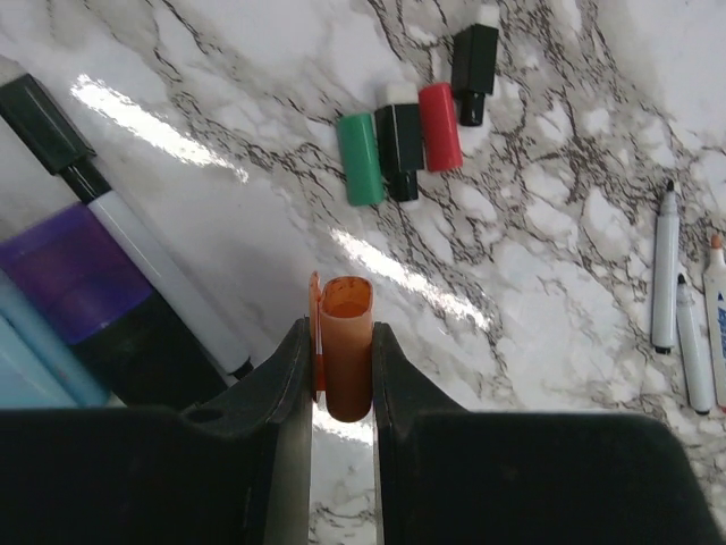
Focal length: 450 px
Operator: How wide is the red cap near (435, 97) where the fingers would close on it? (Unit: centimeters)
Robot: ~1.2 cm.
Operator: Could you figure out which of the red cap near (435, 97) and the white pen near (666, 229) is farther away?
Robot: The white pen.
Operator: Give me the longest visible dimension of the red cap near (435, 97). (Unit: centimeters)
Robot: ~2.9 cm.
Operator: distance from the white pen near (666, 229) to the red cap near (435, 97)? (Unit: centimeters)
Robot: ~14.3 cm.
